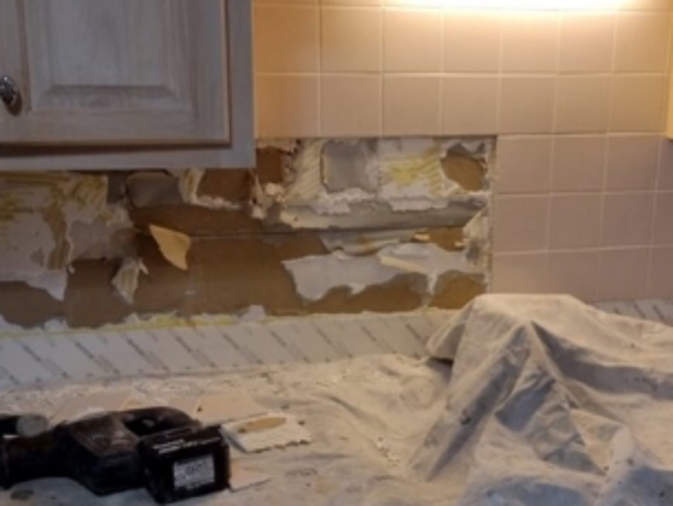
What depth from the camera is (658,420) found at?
5.25ft

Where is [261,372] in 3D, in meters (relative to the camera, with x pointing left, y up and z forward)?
(0.15, -0.24, 1.92)

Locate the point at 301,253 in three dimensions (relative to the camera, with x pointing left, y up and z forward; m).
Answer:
(0.07, 0.00, 1.92)

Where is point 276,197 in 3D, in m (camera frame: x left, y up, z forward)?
(0.11, 0.11, 1.88)

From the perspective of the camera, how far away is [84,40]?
1.45 m

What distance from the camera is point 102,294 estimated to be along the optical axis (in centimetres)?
187

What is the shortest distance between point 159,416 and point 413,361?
590 mm

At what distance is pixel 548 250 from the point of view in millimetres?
1997

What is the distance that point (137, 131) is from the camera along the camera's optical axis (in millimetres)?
1494

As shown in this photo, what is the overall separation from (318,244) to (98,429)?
0.61 metres

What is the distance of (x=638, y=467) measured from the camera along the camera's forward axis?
1343mm

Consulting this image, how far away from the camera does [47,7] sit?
1.44m

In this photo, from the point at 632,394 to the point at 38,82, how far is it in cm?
112

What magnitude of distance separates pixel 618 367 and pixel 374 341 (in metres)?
0.53

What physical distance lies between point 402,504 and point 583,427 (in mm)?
361

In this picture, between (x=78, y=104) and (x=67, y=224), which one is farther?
(x=67, y=224)

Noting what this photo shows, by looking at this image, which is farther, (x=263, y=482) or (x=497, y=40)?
(x=497, y=40)

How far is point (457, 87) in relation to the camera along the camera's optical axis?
190 cm

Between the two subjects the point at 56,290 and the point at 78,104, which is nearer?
the point at 78,104

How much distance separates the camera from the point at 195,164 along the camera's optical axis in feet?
5.04

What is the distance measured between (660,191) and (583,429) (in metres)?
0.72
